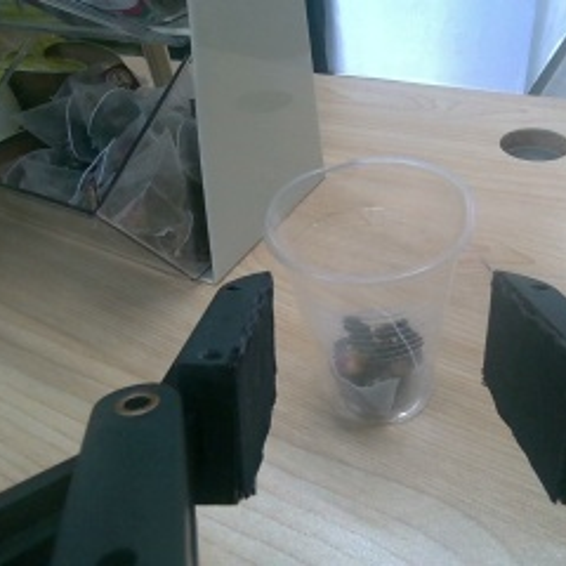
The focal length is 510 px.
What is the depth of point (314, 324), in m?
0.18
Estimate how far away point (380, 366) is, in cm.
18.4
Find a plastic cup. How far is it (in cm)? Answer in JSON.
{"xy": [366, 239], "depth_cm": 21.8}
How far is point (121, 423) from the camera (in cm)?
6.6
